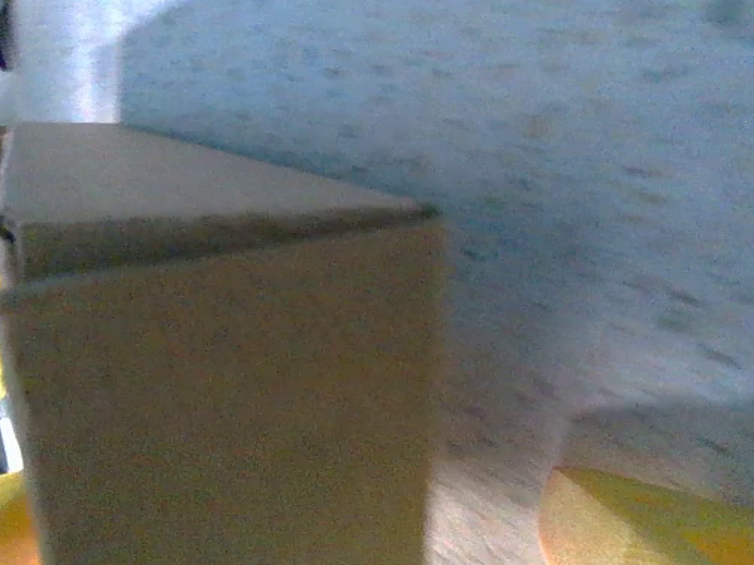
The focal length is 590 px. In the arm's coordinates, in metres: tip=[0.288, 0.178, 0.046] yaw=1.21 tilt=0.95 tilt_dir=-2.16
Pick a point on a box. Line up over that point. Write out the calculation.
Box: pixel (229, 410)
Going straight down, the gripper lands at: (299, 498)
Gap right in the image ≈ 0.003 m
Gap up in the image ≈ 0.021 m
Image right, in the arm's axes = (cos(yaw), sin(yaw)) = (cos(1.21), sin(1.21)) = (0.353, 0.936)
Image up, in the arm's axes = (-sin(yaw), cos(yaw)) = (-0.936, 0.353)
Move = gap right × image right + gap up × image up = 0.003 × (0.353, 0.936) + 0.021 × (-0.936, 0.353) = (-0.019, 0.010) m
New position = tip + move = (0.288, 0.178) + (-0.019, 0.010) = (0.269, 0.188) m
Length of the move = √((-0.019)² + 0.010²) = 0.021 m
Lined up already (within 0.02 m)? 0.021 ≥ 0.02, so no
